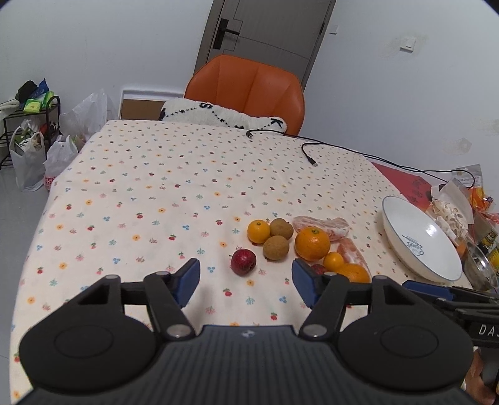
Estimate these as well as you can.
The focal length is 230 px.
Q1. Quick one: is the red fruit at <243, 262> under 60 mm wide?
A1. yes

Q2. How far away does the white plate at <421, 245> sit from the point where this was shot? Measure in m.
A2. 0.344

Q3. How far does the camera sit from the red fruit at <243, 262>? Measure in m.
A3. 0.203

